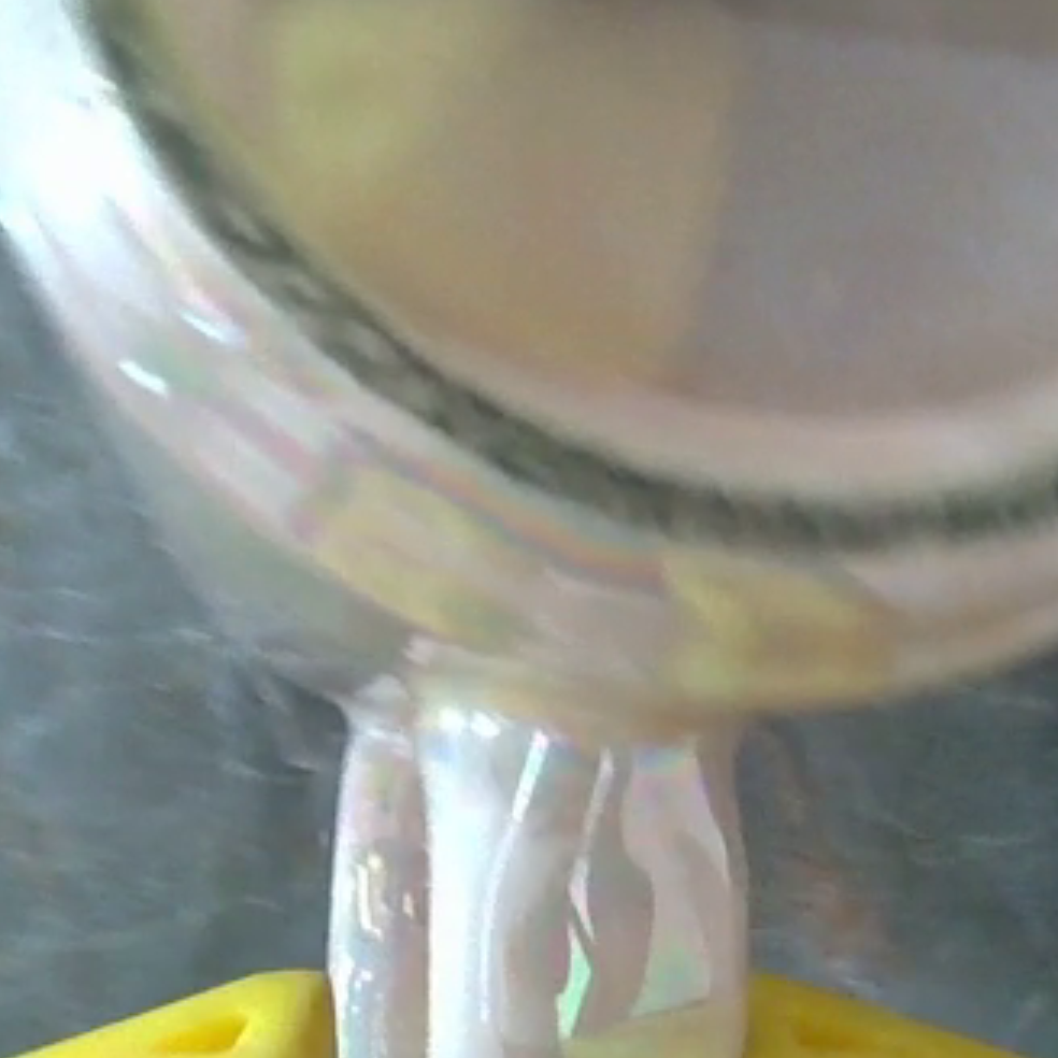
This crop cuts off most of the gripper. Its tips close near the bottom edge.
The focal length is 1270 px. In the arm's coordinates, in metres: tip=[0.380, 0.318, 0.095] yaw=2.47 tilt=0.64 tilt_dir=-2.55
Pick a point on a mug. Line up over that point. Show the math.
Mug: at (620, 366)
Going straight down, the gripper lands at: (521, 1031)
Gap right in the picture ≈ -0.004 m
Gap up in the picture ≈ 0.039 m
Picture right, in the arm's axes = (cos(yaw), sin(yaw)) = (cos(2.47), sin(2.47)) = (-0.783, 0.622)
Picture up, in the arm's axes = (-sin(yaw), cos(yaw)) = (-0.622, -0.783)
Move = gap right × picture right + gap up × picture up = -0.004 × (-0.783, 0.622) + 0.039 × (-0.622, -0.783) = (-0.021, -0.033) m
New position = tip + move = (0.380, 0.318) + (-0.021, -0.033) = (0.359, 0.285) m
Distance to move = √((-0.021)² + (-0.033)²) = 0.039 m
Lined up already (within 0.02 m)? 0.039 ≥ 0.02, so no
